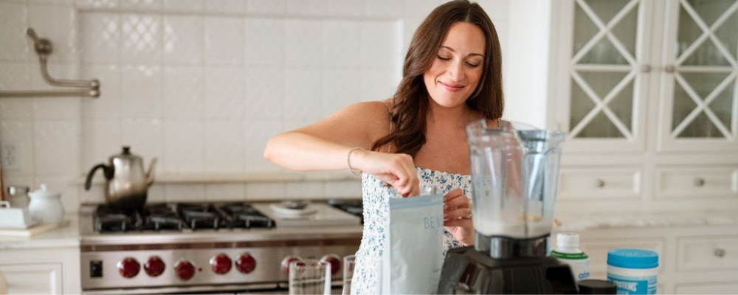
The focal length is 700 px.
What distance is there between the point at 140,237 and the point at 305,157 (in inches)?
45.0

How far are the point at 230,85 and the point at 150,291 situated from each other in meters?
0.97

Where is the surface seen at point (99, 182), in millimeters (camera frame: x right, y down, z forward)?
(-1063, 138, 2771)

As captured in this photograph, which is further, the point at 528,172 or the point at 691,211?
the point at 691,211

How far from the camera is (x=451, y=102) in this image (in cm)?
148

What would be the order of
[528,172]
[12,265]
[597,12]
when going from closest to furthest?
1. [528,172]
2. [12,265]
3. [597,12]

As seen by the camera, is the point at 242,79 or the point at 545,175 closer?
the point at 545,175

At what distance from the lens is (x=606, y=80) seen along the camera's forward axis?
9.02 ft

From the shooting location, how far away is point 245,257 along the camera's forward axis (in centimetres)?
230

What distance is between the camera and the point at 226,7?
113 inches

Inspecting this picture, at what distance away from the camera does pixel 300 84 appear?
2.97m

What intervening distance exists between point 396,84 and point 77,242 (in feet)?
4.68

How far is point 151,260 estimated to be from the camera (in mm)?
2246

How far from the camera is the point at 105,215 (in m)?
2.42

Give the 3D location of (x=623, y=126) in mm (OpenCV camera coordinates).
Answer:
(1002, -83, 2771)

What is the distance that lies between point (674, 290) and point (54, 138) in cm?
250

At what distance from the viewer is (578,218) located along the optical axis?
266cm

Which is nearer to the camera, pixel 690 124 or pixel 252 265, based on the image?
pixel 252 265

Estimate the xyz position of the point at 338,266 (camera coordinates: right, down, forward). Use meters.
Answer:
(-0.10, 0.40, 2.36)

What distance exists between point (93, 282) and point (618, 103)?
6.65 ft

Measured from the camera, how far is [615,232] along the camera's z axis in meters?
2.66

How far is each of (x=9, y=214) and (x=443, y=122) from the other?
1462 millimetres

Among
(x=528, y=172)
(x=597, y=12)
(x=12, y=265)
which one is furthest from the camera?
(x=597, y=12)
